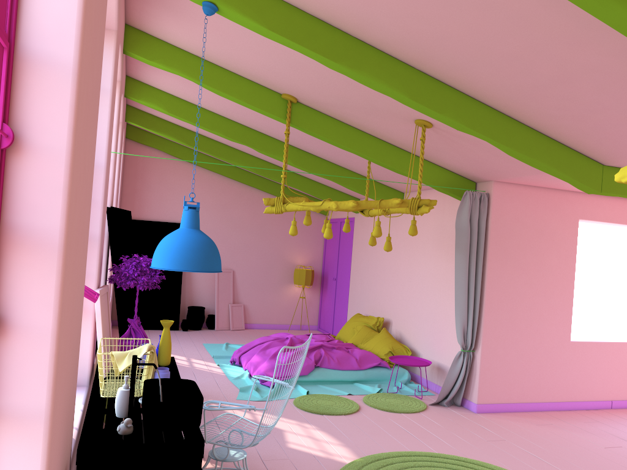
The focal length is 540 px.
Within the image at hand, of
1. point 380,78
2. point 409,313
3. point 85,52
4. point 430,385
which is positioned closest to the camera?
point 85,52

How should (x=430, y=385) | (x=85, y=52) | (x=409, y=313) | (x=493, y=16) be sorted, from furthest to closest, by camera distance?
(x=409, y=313) → (x=430, y=385) → (x=493, y=16) → (x=85, y=52)

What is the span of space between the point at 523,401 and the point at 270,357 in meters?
3.44

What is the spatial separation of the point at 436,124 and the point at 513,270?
95.9 inches

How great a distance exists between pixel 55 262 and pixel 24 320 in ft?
0.69

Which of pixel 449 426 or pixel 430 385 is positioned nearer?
pixel 449 426

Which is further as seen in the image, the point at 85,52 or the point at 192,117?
the point at 192,117

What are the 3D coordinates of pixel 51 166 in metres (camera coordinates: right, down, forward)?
(-0.87, -0.25, 1.81)

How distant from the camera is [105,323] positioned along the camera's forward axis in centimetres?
435

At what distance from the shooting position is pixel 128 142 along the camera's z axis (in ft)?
36.5

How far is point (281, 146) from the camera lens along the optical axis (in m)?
8.35

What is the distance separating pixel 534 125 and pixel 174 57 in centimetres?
376

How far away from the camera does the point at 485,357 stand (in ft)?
22.5

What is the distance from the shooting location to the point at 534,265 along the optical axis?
7.07 metres

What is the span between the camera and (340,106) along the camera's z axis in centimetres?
604

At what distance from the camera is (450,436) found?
5.86 meters

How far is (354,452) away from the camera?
519 centimetres

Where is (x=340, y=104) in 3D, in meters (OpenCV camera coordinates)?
(0.30, -1.51, 5.97)

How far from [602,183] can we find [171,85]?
542 cm

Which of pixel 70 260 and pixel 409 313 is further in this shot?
pixel 409 313

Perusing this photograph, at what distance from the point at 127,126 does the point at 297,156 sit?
175 inches

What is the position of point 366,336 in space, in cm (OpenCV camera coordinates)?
(86, 155, 883)

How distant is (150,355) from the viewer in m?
3.92
